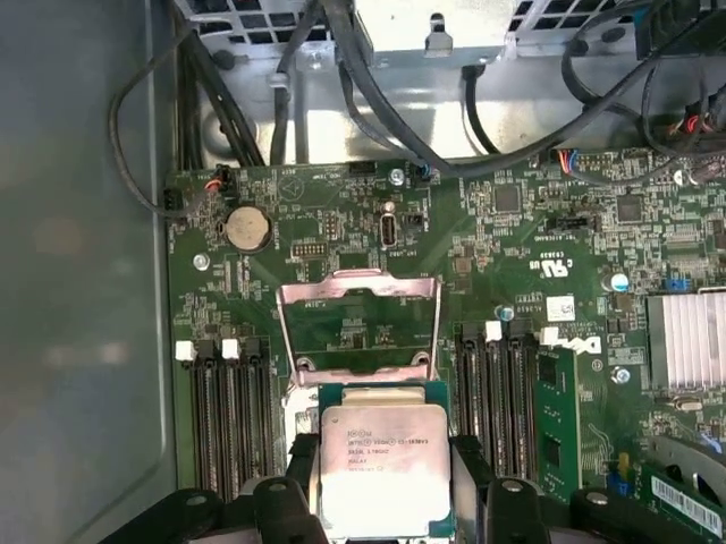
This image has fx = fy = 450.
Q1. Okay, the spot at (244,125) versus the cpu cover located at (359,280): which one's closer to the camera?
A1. the cpu cover located at (359,280)

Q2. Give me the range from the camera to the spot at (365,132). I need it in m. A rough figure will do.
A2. around 0.16 m

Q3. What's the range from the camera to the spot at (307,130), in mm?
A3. around 230 mm

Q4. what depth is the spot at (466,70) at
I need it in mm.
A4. around 222 mm

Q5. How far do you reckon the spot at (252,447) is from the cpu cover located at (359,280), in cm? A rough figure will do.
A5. around 10 cm

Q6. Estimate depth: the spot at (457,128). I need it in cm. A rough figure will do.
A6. around 23 cm

